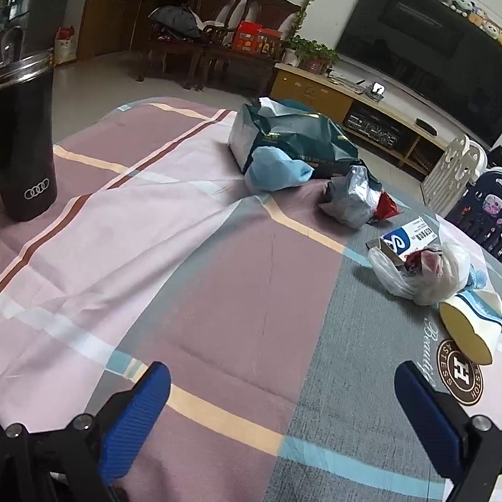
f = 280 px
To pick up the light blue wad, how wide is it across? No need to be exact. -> 6 centimeters
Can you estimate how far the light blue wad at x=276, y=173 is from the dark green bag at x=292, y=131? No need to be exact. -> 9 centimeters
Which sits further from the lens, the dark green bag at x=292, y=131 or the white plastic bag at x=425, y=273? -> the dark green bag
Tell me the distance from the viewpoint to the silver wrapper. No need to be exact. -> 29 centimeters
